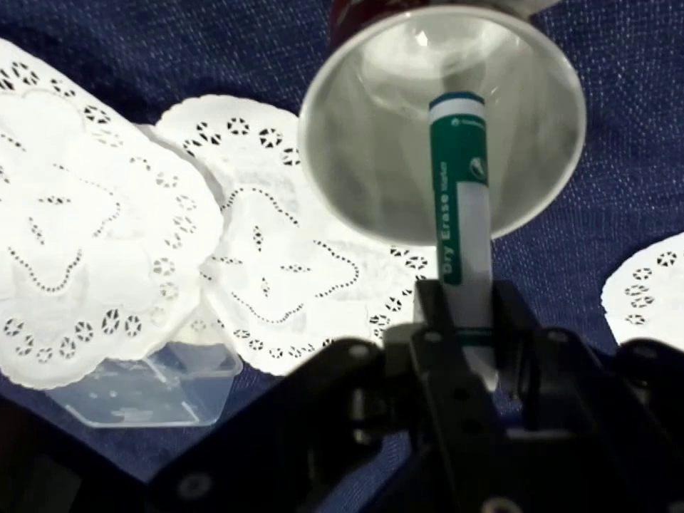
depth at pixel column 32, row 116 (inches):
10.9
pixel column 655, row 32 depth value (inches):
8.7
pixel column 258, row 214 camera distance (inches):
12.6
camera range to pixel column 72, row 352 (inches):
13.9
